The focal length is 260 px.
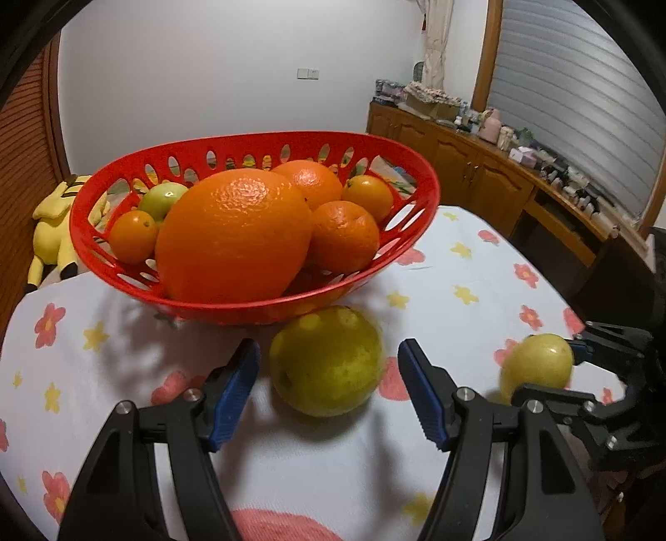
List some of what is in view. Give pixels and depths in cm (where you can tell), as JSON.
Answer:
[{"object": "plain white wall", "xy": [208, 83], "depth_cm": 125.9}, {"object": "grey slatted blind", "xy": [583, 104]}, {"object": "long brown wooden sideboard", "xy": [479, 167], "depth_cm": 117.8}, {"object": "cream curtain", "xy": [437, 42]}, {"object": "bigger guava", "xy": [327, 360], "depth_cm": 10.7}, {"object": "small white switch plate", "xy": [305, 73], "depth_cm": 149.6}]

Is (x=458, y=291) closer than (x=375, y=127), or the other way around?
(x=458, y=291)

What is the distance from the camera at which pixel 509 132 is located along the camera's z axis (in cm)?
111.3

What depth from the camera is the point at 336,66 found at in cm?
152.1

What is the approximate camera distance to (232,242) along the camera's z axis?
103 millimetres

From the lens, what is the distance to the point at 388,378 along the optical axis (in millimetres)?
159

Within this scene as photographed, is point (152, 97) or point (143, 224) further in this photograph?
point (152, 97)

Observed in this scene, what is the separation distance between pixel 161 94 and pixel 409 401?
2069 millimetres

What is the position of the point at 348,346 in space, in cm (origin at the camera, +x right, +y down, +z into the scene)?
(0.8, 3.2, 11.2)

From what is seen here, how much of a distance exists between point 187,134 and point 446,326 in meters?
2.024

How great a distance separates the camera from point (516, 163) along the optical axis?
0.998 meters

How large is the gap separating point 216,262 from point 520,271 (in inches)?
13.34

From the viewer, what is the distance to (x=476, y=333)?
0.630 feet

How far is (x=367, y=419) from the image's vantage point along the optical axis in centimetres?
13.6

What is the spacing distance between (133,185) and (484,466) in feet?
0.877

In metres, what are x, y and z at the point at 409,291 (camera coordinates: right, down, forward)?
(0.070, 0.014, 0.219)

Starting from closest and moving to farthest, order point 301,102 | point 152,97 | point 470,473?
point 470,473 < point 152,97 < point 301,102

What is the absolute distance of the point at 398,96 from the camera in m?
1.585
